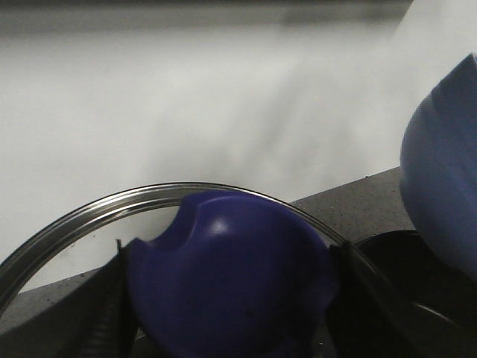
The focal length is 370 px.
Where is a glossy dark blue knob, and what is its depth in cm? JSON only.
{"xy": [237, 281], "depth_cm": 10.8}
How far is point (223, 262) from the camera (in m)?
0.111
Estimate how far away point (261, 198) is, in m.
0.126
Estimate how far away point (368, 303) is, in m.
0.083
